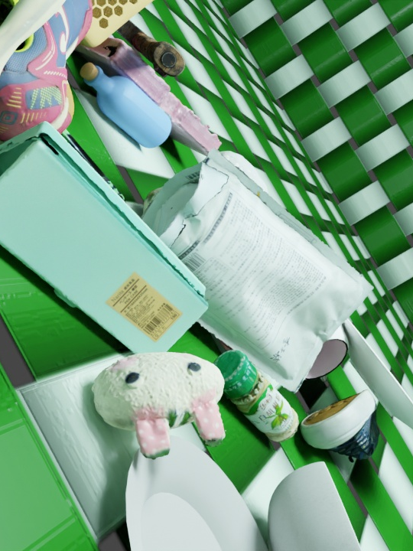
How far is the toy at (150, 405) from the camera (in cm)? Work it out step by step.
Opposite edges: (91, 391), (223, 391)
True span ≈ 8.8 cm
Span in pixels = 223 - 91 = 132 px
Focal length ≈ 700 px
Distance from the camera = focal length · true span / span in pixels = 700 · 8.8 / 132 = 46.7 cm
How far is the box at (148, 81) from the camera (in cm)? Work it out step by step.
Opposite edges: (99, 44), (217, 150)
True span ≈ 20.3 cm
Span in pixels = √((217 - 99)² + (150 - 44)²) = 159 px
Distance from the camera = focal length · true span / span in pixels = 700 · 20.3 / 159 = 89.4 cm
